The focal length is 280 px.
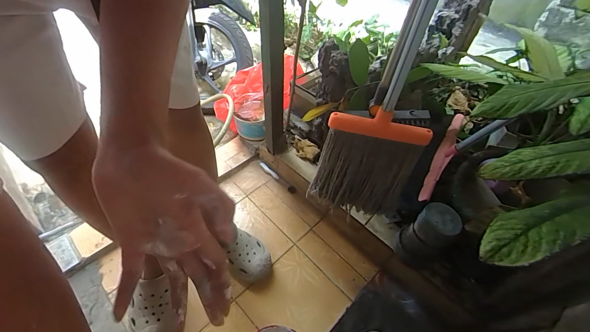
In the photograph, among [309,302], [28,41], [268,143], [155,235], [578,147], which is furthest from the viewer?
[268,143]

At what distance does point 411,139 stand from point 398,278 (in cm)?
50.2

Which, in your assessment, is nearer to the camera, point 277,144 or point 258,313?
point 258,313

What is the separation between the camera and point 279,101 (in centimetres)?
89.7

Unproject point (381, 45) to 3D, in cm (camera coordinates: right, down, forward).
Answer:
(38.8, -54.3, 126.4)

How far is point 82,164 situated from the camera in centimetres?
51.8

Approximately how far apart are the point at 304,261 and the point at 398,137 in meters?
0.52

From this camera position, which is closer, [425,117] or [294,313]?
[425,117]

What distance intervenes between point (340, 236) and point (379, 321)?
0.895 ft

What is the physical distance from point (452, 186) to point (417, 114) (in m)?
0.29

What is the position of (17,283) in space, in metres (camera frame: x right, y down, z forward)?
(-0.190, 0.080, 0.192)

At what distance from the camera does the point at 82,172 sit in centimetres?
52.1

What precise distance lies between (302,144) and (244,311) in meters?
0.58

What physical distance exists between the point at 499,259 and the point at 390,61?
0.37m

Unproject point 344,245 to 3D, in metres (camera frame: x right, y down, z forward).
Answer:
(0.167, 0.267, 0.949)

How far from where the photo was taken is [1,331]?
18.0cm

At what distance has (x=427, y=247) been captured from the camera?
73.8 centimetres

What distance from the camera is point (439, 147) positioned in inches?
32.60

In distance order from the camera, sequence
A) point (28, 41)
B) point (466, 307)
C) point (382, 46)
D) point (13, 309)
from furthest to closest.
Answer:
point (382, 46)
point (466, 307)
point (28, 41)
point (13, 309)

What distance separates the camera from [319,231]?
96.6 cm

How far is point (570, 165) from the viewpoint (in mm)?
422

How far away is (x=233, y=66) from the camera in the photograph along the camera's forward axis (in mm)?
1663

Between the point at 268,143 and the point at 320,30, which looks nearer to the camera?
the point at 268,143
